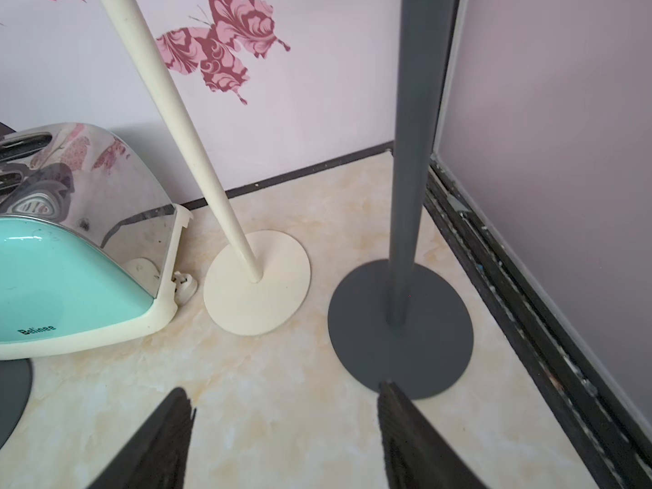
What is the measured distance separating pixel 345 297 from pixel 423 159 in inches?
8.25

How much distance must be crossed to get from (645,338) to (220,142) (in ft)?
1.668

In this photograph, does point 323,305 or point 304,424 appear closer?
point 304,424

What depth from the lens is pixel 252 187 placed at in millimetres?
508

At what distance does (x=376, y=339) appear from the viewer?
32.6 cm

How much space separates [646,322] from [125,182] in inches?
19.63

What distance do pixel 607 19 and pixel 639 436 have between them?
0.307m

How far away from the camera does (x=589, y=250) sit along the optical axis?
31.8 centimetres

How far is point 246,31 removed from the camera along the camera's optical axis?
0.370m

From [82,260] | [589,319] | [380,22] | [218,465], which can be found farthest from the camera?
[380,22]

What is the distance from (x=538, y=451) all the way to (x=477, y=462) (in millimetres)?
46

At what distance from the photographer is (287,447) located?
0.282m

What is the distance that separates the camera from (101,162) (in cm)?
29.1

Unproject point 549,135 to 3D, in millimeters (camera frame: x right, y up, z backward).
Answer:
(209, 97, -320)

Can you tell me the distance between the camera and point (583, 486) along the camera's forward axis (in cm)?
25.8

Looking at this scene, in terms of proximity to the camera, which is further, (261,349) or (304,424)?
(261,349)

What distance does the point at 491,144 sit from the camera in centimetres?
39.6

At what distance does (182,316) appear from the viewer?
0.364 m

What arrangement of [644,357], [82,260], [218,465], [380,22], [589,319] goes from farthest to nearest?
[380,22], [589,319], [644,357], [218,465], [82,260]

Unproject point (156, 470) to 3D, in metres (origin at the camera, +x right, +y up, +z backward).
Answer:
(-0.041, -0.051, -0.071)

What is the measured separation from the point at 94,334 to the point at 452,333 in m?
0.387

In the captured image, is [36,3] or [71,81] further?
[71,81]

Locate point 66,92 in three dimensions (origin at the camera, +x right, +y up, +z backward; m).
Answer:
(-0.344, 0.188, -0.351)
